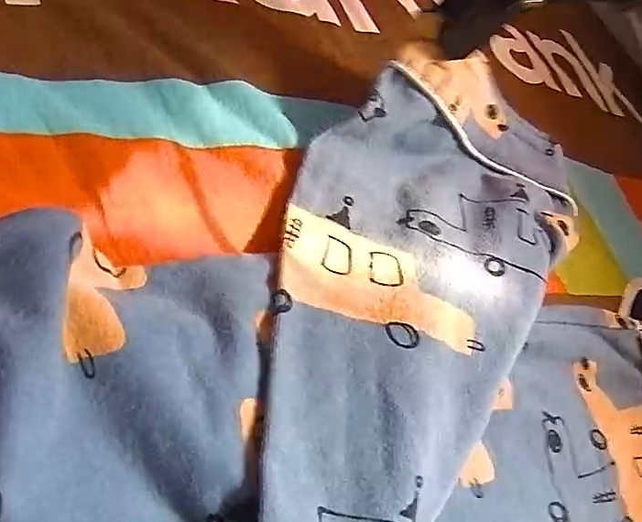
Would you say point 162,439 is behind point 17,477, depth-wise, from the camera's view? Answer yes or no.
=> yes
How far are point 17,477 and point 552,521 from each other?
=> 175mm
Give me the depth of point 126,273.
=> 177mm
Tell me the distance from the viewpoint to point 417,403.
=> 188mm
